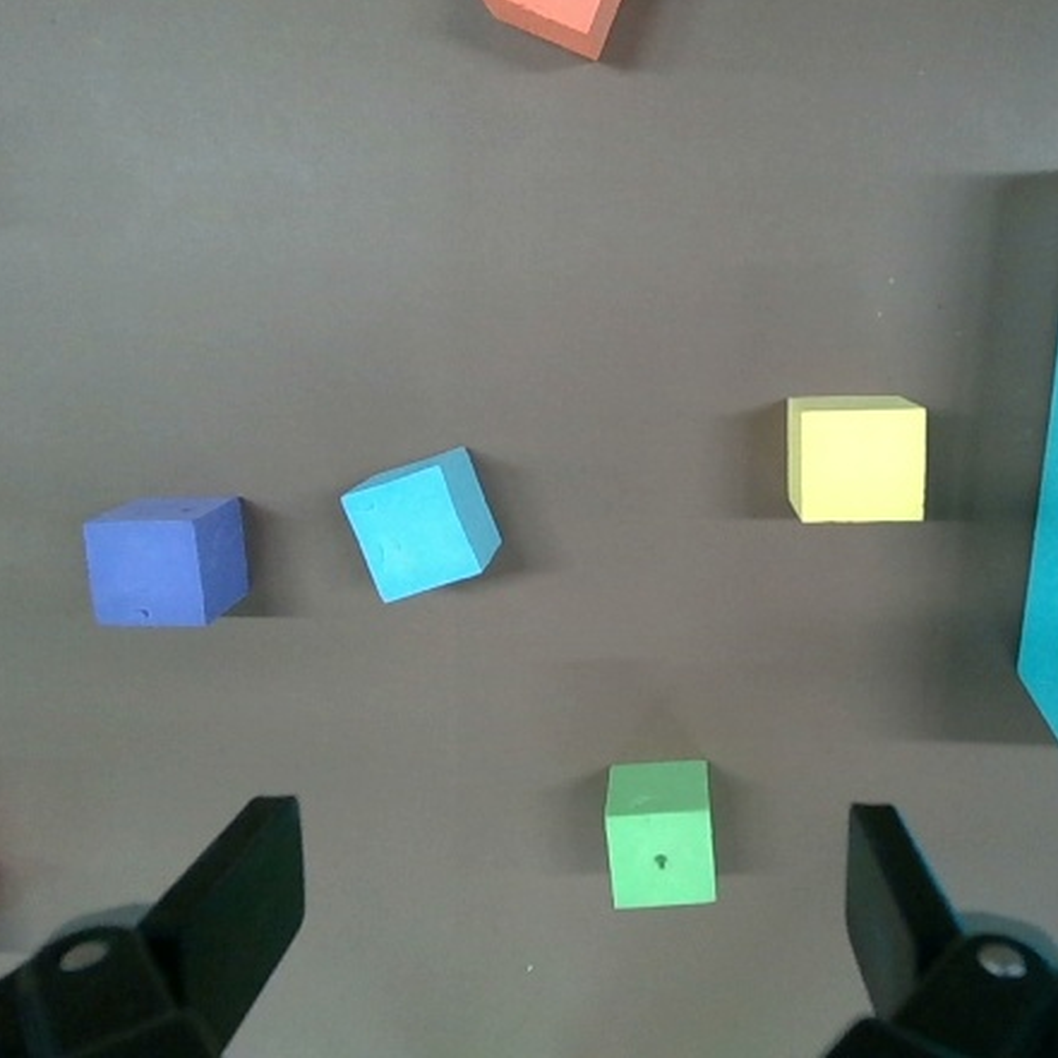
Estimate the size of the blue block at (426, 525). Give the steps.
Real span: about 7.2 cm
Edges: (362, 550), (485, 503)
Apparent span = sqrt((485 - 362)^2 + (550 - 503)^2) = 132 px
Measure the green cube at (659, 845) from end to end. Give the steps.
Real span: about 8.0 cm
Edges: (654, 765), (664, 906)
Apparent span = sqrt((664 - 654)^2 + (906 - 765)^2) = 141 px
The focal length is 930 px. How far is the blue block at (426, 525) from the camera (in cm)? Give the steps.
Depth = focal length * real span / apparent span = 930 * 7.2 / 132 = 50.7 cm
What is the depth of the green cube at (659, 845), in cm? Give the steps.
Depth = focal length * real span / apparent span = 930 * 8.0 / 141 = 52.8 cm
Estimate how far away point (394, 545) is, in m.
0.498
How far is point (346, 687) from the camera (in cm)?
58.3
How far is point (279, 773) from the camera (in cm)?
59.7
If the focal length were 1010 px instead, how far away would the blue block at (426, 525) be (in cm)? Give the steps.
Depth = focal length * real span / apparent span = 1010 * 7.2 / 132 = 55.1 cm
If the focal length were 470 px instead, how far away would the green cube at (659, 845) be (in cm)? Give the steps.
Depth = focal length * real span / apparent span = 470 * 8.0 / 141 = 26.7 cm
